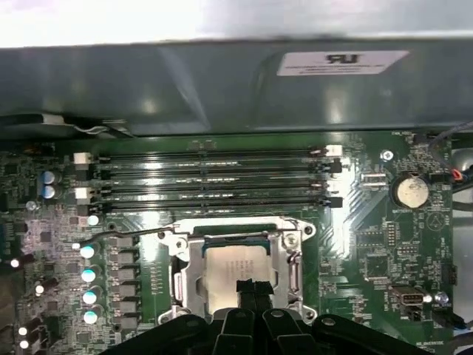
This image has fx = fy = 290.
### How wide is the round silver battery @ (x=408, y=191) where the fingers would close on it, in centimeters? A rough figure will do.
2cm

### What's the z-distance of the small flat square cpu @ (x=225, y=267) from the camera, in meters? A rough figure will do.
0.18m

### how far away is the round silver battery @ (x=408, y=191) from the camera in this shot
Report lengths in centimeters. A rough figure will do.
19cm

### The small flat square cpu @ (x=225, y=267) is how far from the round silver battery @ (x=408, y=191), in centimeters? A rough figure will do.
13cm

